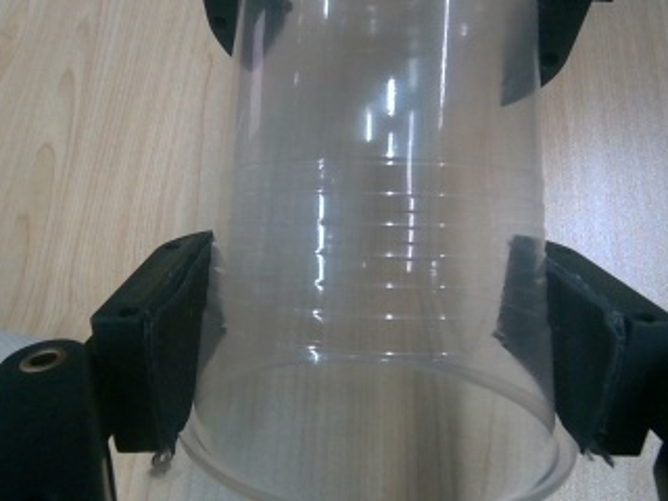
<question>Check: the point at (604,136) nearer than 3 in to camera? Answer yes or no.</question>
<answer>no</answer>
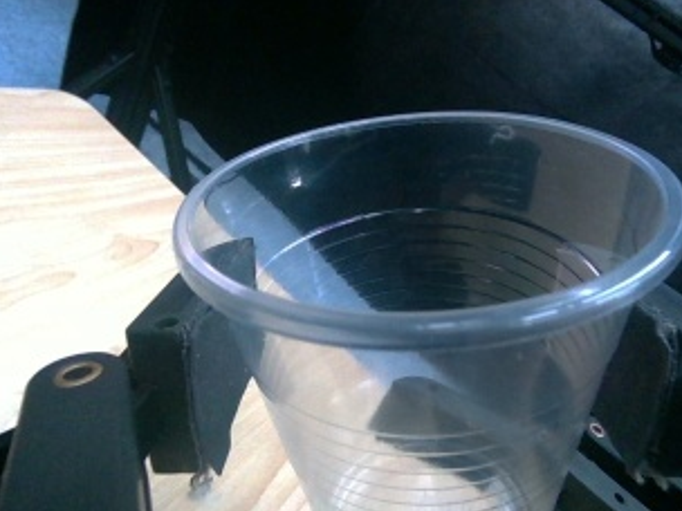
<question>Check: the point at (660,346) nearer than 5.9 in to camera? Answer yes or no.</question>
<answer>yes</answer>
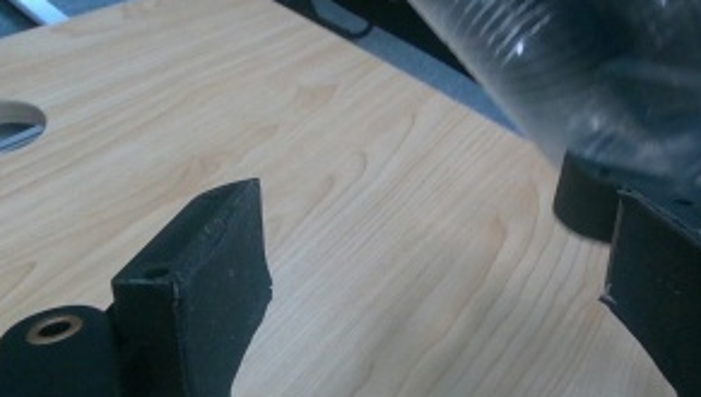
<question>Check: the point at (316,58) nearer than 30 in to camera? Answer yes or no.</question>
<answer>yes</answer>
